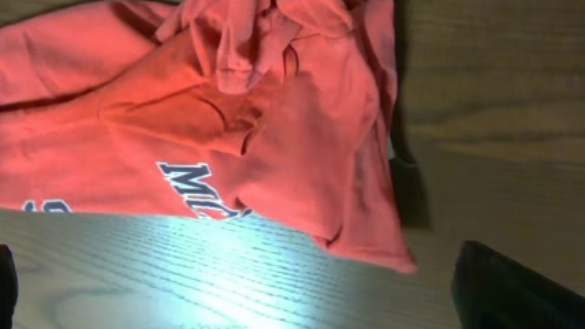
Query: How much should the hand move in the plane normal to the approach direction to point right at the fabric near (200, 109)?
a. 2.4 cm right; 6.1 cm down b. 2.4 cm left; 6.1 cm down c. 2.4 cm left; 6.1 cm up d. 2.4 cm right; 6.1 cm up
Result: b.
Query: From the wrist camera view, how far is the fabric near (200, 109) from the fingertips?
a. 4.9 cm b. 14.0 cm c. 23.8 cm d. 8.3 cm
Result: c.
